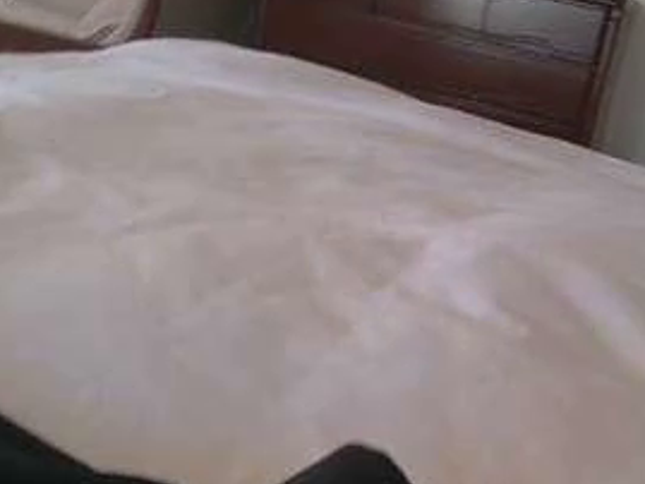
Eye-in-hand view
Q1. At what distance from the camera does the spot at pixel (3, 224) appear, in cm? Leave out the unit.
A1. 57.8

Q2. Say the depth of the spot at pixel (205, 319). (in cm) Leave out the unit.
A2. 49.3

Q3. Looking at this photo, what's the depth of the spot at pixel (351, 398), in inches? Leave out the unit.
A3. 17.5

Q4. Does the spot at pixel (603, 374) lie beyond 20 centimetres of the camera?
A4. Yes.

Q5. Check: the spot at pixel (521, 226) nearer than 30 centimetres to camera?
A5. No.

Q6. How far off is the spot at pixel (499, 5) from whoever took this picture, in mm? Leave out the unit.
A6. 2863

